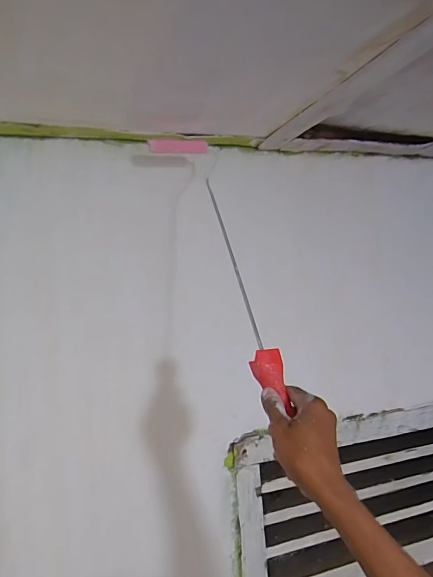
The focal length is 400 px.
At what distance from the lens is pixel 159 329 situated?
2.581ft

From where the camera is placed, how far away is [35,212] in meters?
0.746

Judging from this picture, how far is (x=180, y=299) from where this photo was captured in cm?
80.1

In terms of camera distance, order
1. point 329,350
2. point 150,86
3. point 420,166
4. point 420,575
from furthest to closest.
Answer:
point 420,166 → point 329,350 → point 150,86 → point 420,575

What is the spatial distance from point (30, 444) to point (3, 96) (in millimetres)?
634

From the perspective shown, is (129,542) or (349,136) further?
(349,136)

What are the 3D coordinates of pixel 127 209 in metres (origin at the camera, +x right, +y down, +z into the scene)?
(-0.178, -0.158, 0.792)

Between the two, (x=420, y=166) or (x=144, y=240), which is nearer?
(x=144, y=240)

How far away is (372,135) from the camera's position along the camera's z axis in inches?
37.27

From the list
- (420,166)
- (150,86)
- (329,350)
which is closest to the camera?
(150,86)

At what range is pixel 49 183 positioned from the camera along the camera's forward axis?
29.91 inches

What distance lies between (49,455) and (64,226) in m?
0.439

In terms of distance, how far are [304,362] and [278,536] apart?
14.92 inches

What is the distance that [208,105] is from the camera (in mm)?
745

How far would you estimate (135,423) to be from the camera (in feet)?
2.562

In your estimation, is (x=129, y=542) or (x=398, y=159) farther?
(x=398, y=159)

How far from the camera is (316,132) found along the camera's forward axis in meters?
0.914

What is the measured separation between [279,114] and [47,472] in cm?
80.8

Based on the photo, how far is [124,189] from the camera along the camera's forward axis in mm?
796

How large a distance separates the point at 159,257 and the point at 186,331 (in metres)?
0.159

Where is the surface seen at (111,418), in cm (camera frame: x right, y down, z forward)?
(-20.4, 25.4, 77.5)

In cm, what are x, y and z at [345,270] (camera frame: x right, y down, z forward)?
(31.3, -4.3, 96.2)

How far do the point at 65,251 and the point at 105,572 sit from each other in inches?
24.65
